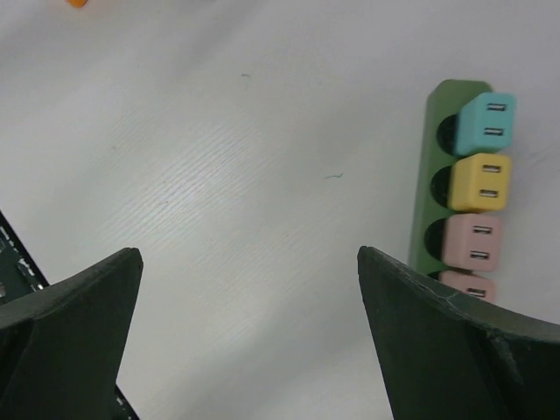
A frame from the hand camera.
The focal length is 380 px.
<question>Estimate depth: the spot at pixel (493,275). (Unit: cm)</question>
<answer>approx. 34.8 centimetres</answer>
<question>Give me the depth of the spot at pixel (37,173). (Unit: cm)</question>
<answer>approx. 40.1 centimetres</answer>
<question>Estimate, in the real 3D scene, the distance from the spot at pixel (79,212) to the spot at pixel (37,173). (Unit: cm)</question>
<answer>approx. 6.9 centimetres</answer>
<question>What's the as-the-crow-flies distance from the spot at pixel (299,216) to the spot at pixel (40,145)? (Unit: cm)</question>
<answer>approx. 29.9 centimetres</answer>
